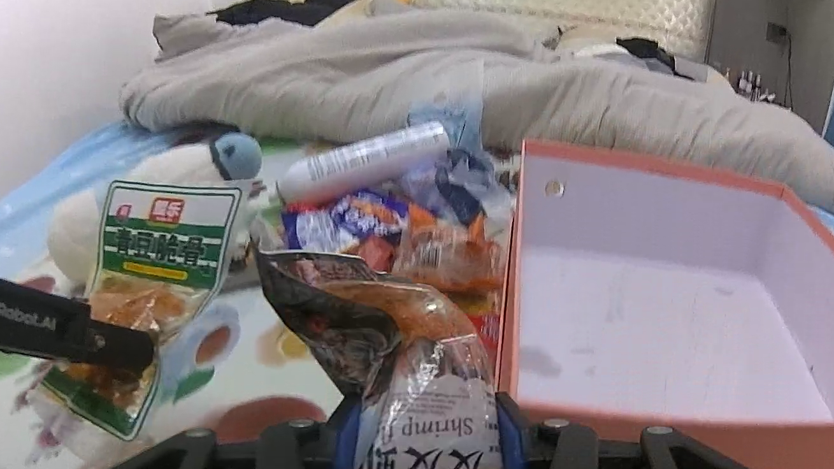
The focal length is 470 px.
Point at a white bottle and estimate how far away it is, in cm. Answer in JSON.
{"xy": [327, 176], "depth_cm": 54.1}
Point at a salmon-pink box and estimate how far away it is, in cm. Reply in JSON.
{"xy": [691, 299], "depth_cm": 42.5}
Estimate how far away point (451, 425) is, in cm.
11.4
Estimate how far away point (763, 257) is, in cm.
43.7
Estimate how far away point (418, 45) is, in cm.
79.3
